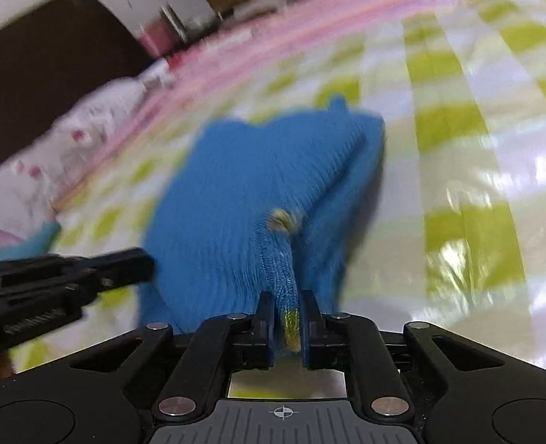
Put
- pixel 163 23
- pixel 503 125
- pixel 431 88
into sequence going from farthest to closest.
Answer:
pixel 163 23, pixel 431 88, pixel 503 125

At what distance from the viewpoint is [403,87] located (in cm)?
31.5

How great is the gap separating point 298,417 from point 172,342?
0.043 metres

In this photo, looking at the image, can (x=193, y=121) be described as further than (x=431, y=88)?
Yes

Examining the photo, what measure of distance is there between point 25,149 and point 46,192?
461 millimetres

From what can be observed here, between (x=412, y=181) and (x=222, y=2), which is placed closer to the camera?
(x=412, y=181)

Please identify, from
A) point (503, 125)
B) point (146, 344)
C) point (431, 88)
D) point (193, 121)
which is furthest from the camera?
point (193, 121)

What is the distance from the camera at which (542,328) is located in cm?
12.6

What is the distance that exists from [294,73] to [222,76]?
1.114ft

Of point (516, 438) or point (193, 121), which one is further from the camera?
point (193, 121)

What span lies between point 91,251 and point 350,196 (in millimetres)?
381

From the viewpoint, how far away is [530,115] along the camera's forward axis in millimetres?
203

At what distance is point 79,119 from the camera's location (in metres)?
0.874

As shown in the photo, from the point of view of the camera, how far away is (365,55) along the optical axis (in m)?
0.412

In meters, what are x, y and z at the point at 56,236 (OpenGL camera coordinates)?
(-0.406, -0.030, -0.595)

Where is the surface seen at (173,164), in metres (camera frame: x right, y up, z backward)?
(-0.142, 0.081, -0.500)

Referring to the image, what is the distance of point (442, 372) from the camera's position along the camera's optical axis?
6.2cm

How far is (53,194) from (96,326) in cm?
51.6

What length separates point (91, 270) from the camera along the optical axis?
195 millimetres

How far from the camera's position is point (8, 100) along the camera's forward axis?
94.8 centimetres

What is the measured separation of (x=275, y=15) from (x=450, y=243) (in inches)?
46.05

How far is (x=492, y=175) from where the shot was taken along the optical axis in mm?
196

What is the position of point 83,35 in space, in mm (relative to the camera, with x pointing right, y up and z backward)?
(-793, 765, -1218)
